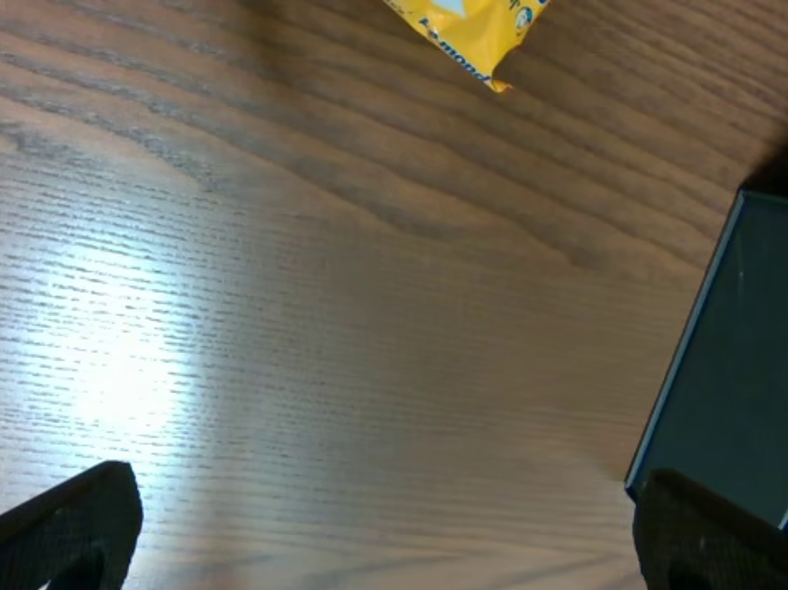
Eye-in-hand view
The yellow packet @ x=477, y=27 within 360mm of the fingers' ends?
yep
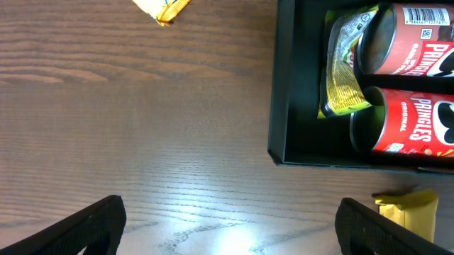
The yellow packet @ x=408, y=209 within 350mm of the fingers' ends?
yep
